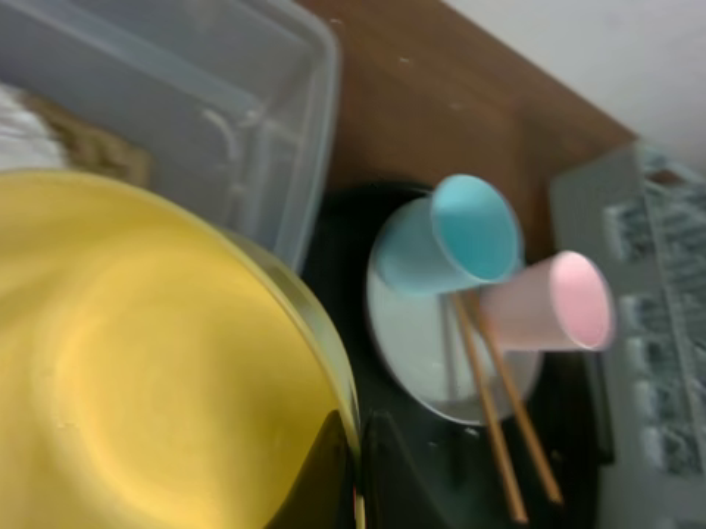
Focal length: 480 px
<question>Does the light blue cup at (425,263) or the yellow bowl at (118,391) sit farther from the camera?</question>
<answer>the light blue cup</answer>
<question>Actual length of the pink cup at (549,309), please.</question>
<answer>101 millimeters</answer>
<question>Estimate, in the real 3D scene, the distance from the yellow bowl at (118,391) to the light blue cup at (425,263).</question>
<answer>214 millimeters</answer>
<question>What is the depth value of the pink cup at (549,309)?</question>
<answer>343 millimeters</answer>
